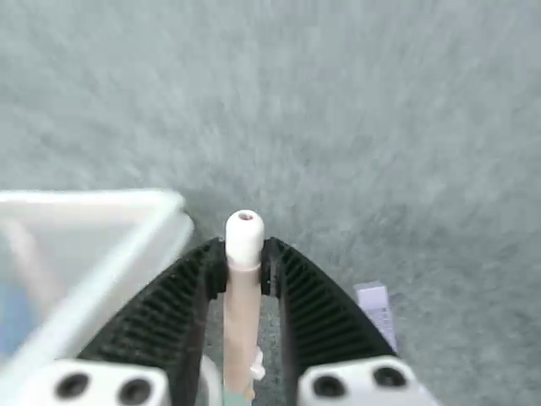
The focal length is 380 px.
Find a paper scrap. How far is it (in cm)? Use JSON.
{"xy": [374, 307], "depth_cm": 19.9}
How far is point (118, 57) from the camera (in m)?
0.191
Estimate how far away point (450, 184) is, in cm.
20.5
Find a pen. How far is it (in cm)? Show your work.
Pixel: (238, 321)
Edge pixels: (223, 306), (259, 306)
Size in pixels = 259 - 223 = 36 px
Real size ~ 1.4 cm
Depth = focal length * real size / size in pixels = 380 * 1.4 / 36 = 14.8 cm
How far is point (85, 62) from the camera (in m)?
0.191
